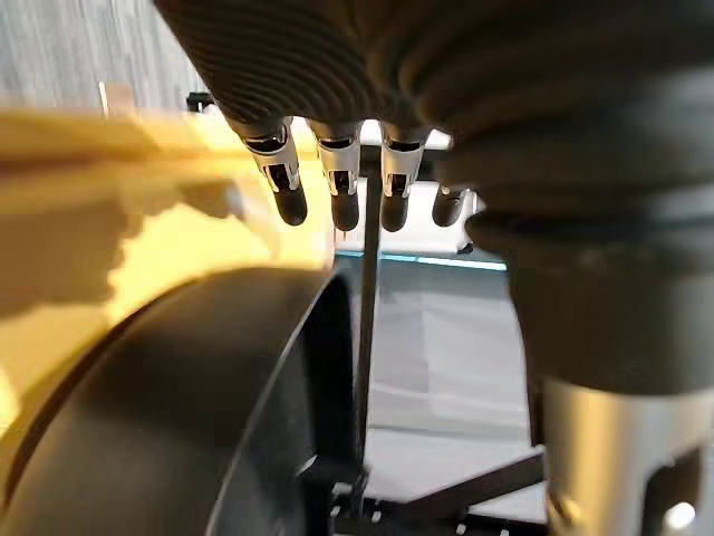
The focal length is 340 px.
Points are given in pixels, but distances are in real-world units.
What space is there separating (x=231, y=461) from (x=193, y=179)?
106 mm

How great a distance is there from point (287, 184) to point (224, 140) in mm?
40

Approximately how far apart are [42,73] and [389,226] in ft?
3.217

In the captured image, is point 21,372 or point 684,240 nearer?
point 684,240

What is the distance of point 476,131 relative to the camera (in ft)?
0.193

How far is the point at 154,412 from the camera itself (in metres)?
0.091

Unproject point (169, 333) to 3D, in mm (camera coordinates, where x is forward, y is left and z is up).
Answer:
(110, 64, -18)

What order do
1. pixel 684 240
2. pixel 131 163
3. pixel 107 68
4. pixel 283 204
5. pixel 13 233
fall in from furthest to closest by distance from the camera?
pixel 107 68
pixel 283 204
pixel 131 163
pixel 13 233
pixel 684 240

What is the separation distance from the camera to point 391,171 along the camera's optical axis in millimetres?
148

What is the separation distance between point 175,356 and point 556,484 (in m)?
0.104

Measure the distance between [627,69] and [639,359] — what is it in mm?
38

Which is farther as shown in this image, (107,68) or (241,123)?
(107,68)

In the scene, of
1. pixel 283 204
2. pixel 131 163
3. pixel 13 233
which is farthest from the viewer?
pixel 283 204

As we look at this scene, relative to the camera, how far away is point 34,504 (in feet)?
0.258

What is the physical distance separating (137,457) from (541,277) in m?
0.103

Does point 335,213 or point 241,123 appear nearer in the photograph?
point 241,123

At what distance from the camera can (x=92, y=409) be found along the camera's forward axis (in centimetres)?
9.1

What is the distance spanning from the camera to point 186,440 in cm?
8.6

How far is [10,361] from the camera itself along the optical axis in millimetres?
79

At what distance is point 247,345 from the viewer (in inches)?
4.27

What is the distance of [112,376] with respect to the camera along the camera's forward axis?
0.097m

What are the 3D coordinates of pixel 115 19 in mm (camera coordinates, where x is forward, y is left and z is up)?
(883, 670, 693)

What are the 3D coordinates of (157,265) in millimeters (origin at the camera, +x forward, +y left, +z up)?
(122, 76, 5)
